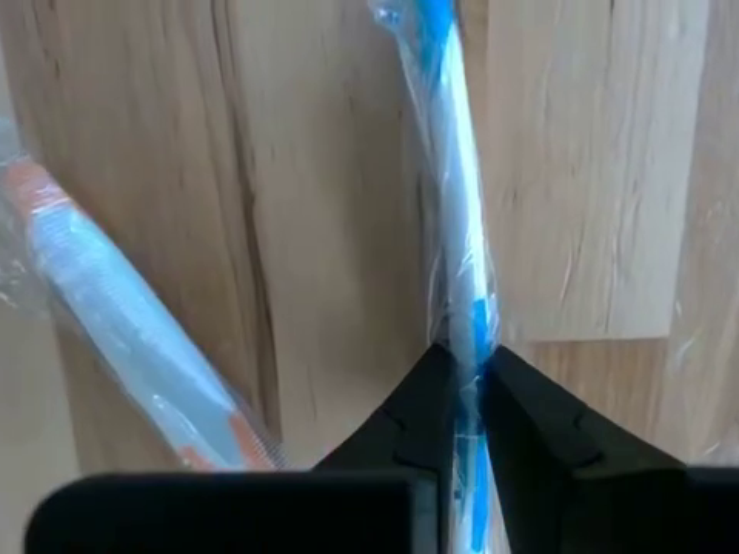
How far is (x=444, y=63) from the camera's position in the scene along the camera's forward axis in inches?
3.23

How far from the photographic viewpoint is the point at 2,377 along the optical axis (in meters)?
0.10

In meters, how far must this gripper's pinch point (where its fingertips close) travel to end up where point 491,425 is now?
0.02

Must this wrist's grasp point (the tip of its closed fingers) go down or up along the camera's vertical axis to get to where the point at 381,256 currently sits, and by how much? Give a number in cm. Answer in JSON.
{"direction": "up", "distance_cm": 2.2}

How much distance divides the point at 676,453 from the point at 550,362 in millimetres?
38

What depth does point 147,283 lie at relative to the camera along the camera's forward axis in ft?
0.31

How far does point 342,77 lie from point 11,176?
0.184 feet

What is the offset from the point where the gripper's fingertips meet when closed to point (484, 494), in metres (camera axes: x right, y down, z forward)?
(0.000, 0.026, -0.008)

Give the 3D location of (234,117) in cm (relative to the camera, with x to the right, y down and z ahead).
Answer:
(-2.2, -2.7, 8.6)

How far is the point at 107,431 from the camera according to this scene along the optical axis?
0.325 ft

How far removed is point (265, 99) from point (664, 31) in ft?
0.23

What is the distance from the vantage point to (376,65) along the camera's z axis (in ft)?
0.27

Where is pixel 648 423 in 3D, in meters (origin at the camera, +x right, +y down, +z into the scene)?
(0.060, 0.032, 0.101)

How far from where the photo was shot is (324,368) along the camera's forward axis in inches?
3.83

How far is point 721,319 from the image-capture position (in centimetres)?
9.5

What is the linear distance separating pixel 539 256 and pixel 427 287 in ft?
0.07

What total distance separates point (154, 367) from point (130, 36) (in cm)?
5.6

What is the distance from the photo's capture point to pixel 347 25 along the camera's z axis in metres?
0.08

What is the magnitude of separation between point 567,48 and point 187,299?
8.0 centimetres

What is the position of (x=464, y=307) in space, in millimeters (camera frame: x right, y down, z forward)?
(18, 6, 91)

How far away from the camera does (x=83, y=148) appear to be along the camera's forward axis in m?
0.09

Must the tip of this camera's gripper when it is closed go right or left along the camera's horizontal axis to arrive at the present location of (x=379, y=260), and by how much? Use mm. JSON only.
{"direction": "left", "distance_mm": 21}
